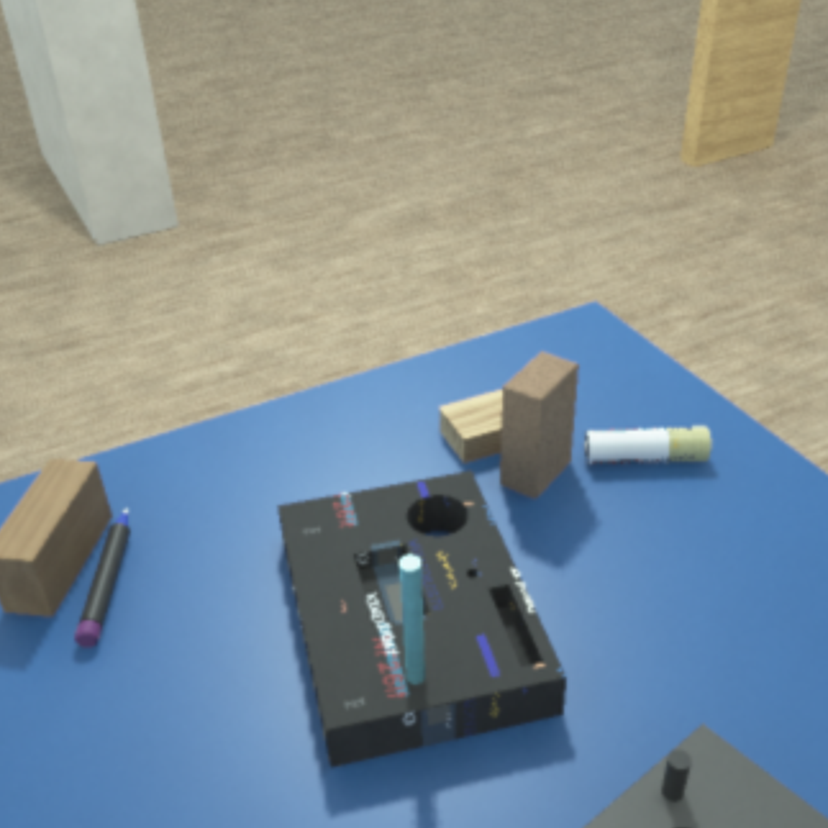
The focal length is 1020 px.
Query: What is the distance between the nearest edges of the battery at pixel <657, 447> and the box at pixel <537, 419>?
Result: approx. 0.3 inches
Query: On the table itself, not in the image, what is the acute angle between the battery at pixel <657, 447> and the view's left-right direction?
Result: approx. 0°
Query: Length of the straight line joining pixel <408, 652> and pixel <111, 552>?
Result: approx. 7.0 inches
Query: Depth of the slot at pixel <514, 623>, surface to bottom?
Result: approx. 0.6 inches
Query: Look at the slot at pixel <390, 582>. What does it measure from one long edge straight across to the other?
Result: approx. 1.0 inches
